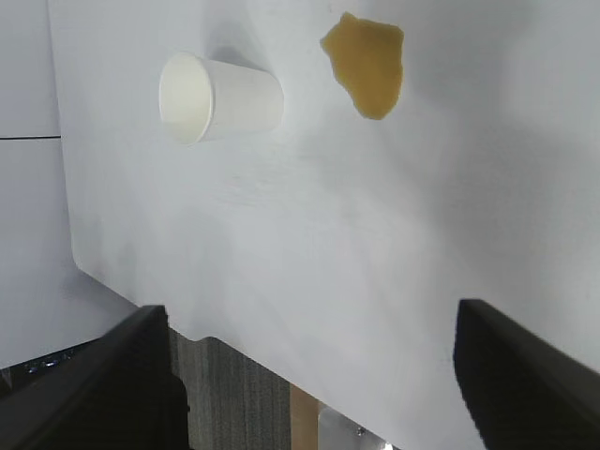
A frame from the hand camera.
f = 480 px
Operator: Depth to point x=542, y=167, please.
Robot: ~26.9 cm
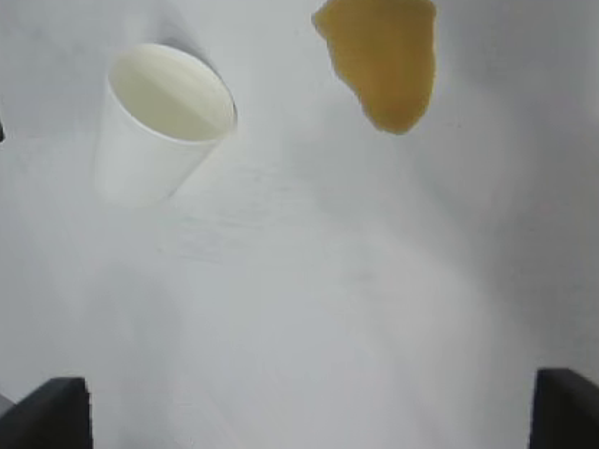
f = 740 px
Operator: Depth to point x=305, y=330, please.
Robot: ~39.3 cm
